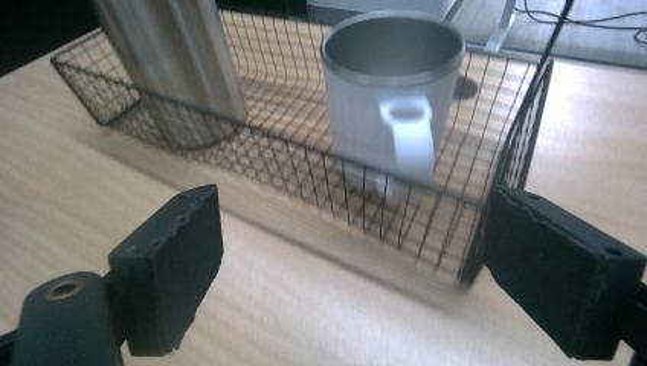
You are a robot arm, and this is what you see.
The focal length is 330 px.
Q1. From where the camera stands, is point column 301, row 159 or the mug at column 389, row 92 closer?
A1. mug at column 389, row 92

